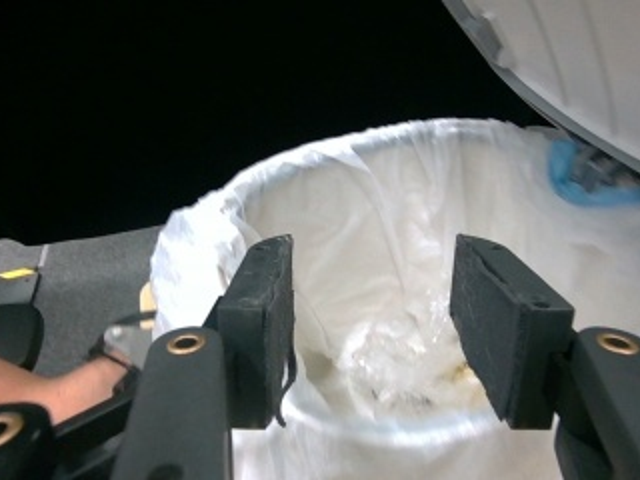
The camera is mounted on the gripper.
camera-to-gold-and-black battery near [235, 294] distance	not in frame
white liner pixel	[431, 291]
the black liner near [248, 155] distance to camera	can't see any black liner
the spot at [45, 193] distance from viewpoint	110.3 cm
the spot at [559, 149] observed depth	23.5 cm
